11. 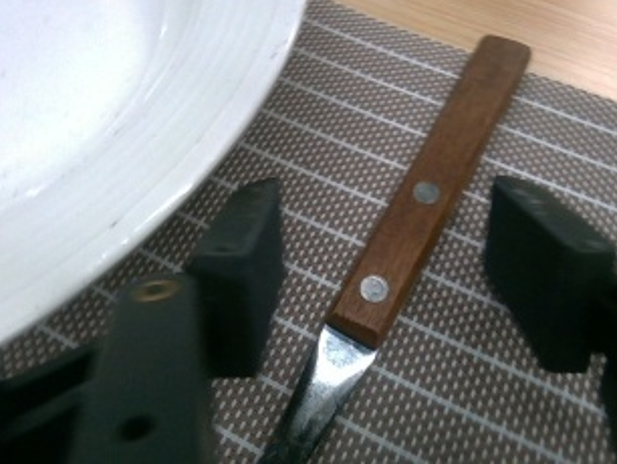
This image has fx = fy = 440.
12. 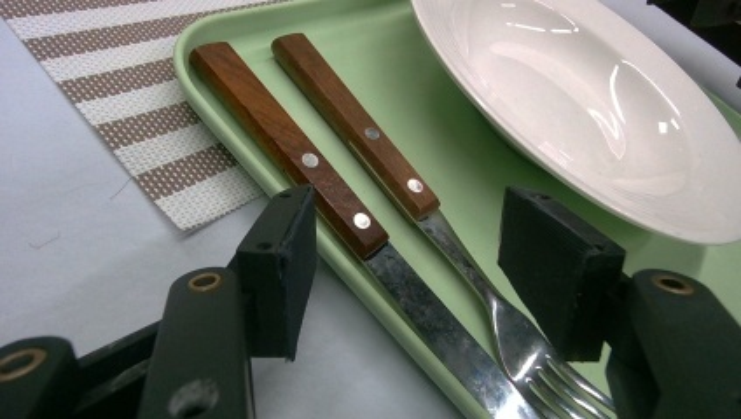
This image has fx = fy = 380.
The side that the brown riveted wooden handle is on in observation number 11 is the right.
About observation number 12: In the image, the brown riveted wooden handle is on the left.
